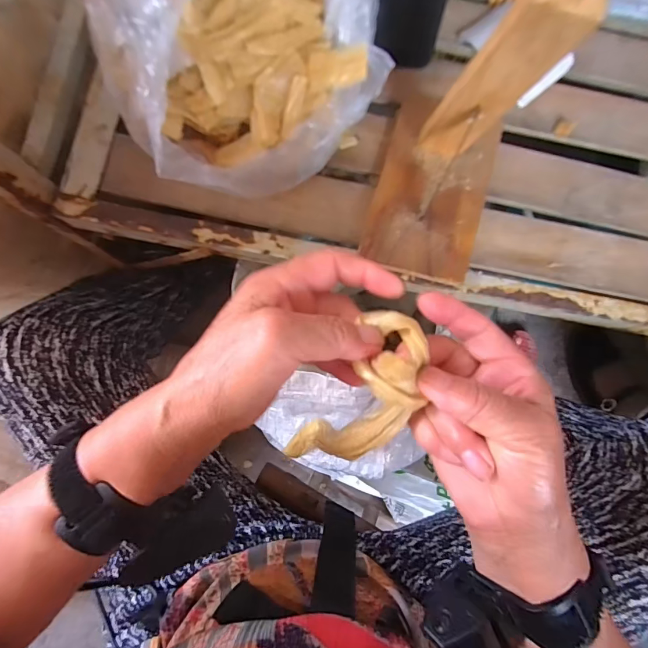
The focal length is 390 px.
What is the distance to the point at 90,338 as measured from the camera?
1.209 ft

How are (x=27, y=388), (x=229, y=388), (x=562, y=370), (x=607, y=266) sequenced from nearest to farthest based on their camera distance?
(x=229, y=388) < (x=27, y=388) < (x=607, y=266) < (x=562, y=370)

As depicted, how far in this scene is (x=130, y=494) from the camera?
0.645 ft

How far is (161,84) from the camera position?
263 millimetres

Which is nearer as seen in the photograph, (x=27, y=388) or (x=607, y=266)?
(x=27, y=388)

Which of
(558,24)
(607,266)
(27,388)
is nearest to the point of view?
(558,24)

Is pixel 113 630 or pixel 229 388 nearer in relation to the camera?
pixel 229 388

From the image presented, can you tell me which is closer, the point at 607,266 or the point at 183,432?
the point at 183,432

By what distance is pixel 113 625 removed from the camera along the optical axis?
349mm

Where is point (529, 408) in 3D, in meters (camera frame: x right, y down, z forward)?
(0.098, 0.041, 0.185)

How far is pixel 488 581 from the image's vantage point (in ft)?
0.75

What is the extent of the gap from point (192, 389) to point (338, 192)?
0.26 m

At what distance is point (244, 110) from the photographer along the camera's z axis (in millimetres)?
322

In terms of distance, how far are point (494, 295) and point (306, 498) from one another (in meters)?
0.30

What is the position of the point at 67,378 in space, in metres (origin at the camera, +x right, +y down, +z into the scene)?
(-0.225, 0.048, 0.339)

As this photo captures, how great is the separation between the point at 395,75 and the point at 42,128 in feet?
1.08

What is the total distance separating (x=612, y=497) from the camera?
32.9 cm

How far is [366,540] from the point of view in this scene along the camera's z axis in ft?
1.20

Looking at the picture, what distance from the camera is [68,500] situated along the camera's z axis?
19.4cm

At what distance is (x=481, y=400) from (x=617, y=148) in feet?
1.28

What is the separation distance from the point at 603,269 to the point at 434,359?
0.29 metres

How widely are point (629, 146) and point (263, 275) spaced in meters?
0.44

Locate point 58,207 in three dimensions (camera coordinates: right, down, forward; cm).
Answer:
(-23.6, -10.4, 34.3)
